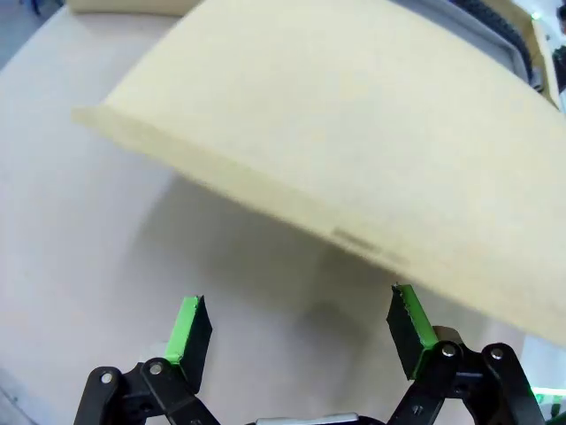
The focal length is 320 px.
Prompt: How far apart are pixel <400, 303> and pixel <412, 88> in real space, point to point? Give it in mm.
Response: 99 millimetres

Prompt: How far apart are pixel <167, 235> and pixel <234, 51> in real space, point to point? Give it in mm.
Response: 123 millimetres

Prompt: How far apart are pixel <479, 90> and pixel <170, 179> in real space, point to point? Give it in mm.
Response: 206 millimetres

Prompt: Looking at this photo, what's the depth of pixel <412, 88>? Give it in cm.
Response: 13.7 centimetres

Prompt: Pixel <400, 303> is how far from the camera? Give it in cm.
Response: 12.3 centimetres

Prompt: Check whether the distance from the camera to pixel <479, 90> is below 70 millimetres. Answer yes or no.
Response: No

